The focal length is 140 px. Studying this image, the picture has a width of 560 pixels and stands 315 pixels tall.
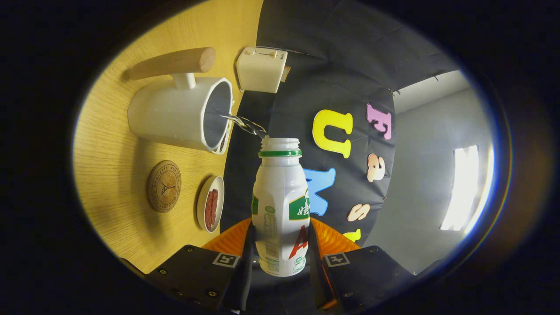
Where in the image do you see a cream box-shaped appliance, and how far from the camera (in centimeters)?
(261, 70), 35.9 centimeters

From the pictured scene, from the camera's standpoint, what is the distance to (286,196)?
10.2 cm

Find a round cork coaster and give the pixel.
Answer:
[163, 186]

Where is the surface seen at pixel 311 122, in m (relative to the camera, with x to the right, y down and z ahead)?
(0.152, -0.244, 0.719)

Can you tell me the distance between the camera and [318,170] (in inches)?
29.19

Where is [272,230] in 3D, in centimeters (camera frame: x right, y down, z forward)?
(-0.8, 6.2, 10.3)

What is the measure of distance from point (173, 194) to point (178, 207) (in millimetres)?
42

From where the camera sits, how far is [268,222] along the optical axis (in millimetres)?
105

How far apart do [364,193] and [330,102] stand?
0.673m

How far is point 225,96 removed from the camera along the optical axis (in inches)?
5.42

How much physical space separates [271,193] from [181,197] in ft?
0.715

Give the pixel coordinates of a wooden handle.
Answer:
[175, 62]

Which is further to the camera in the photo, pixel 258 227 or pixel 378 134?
pixel 378 134

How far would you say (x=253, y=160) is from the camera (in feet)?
2.263

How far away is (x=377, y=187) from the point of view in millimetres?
806

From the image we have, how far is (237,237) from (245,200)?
0.638 m

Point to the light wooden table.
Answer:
(113, 175)

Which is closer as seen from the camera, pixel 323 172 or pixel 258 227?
pixel 258 227

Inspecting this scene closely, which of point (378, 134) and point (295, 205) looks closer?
point (295, 205)

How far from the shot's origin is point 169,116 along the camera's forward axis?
0.082m

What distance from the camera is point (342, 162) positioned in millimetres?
758
